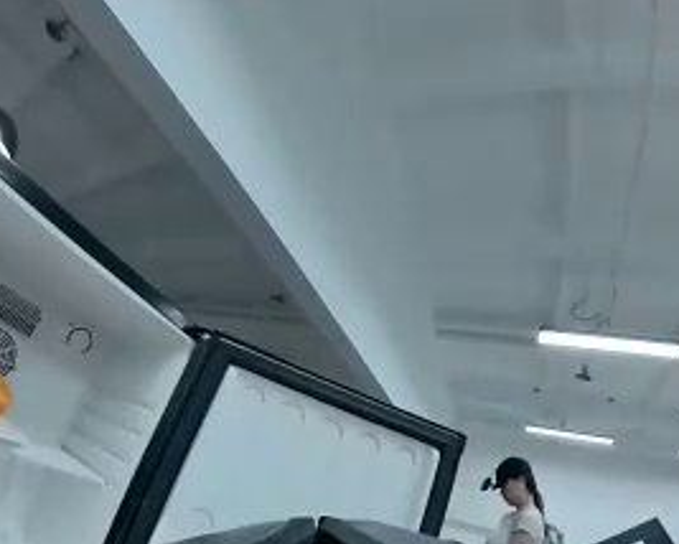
> what is the distance from camera to point (329, 64) minus the distance to point (64, 443)
Roughly is fine.
1.8m
> Compare the depth of point (235, 156) and point (591, 176). Which is farther?
Point (591, 176)
> Could you check if point (530, 209) is closer to the camera than 1m? Yes or no?
No
> Please estimate how far point (329, 64) lies from point (542, 400). Roughly is fine.
4.6m
> the depth at point (542, 400)? Roughly is fine.
4.6m
